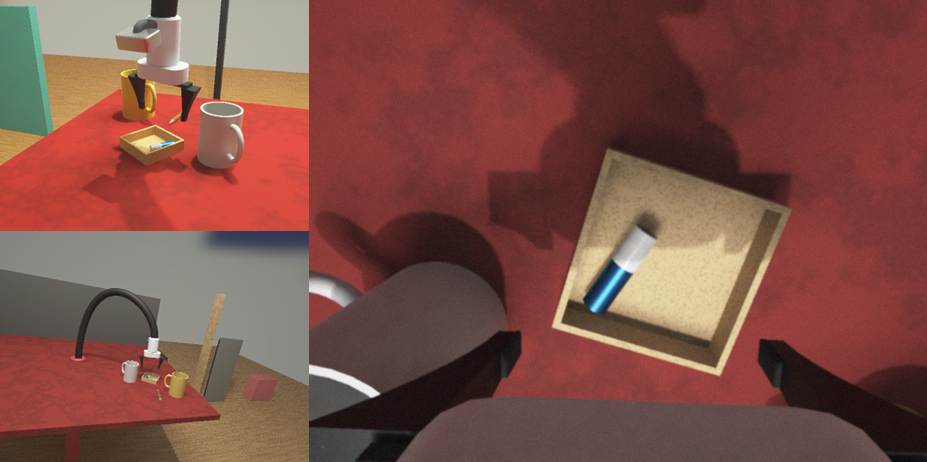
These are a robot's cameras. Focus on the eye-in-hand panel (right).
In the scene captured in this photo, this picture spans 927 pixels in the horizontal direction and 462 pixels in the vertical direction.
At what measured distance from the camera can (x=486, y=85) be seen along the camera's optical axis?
0.200 metres

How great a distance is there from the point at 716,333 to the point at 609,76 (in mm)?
148

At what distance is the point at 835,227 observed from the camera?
0.218 meters

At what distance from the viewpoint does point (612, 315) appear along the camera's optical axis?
22.6 centimetres

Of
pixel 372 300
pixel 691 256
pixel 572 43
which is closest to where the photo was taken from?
pixel 372 300

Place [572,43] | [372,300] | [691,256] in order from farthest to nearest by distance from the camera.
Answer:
[691,256], [572,43], [372,300]

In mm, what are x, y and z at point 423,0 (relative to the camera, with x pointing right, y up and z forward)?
(-91, 109, 191)

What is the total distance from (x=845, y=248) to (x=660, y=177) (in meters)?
0.109

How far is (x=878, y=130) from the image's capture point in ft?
0.675

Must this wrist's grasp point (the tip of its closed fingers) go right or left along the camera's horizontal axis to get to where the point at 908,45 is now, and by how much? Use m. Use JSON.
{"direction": "right", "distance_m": 0.132}

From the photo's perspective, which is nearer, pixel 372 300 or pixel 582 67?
pixel 372 300

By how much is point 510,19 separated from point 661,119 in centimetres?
8.7

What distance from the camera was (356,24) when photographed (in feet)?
0.635

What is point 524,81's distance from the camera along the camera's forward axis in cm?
20.0

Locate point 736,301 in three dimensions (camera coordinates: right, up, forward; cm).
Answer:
(6.2, -3.7, 21.3)

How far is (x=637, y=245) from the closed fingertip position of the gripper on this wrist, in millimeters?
62

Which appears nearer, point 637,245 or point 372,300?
point 372,300

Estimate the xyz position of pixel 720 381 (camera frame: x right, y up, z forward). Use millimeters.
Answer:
(61, -89, 240)

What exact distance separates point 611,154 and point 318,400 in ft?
0.559

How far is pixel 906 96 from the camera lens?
20.2 cm

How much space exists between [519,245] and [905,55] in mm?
216

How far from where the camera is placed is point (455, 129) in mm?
205

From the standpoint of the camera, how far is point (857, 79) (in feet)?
0.656

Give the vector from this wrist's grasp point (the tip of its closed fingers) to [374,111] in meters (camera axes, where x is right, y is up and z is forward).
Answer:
(-0.130, 0.103, 0.051)

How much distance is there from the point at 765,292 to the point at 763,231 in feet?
0.132
